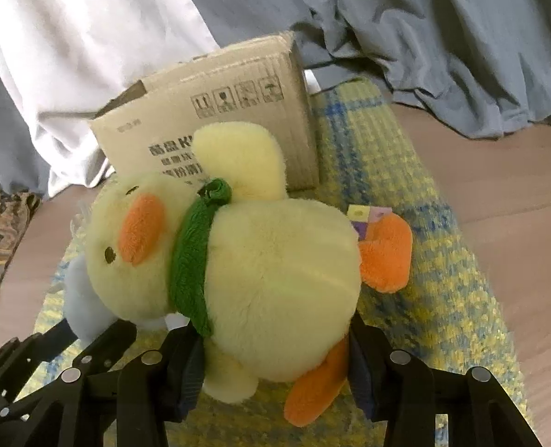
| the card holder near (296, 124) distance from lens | Can't see any card holder. |
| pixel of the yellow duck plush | (261, 268) |
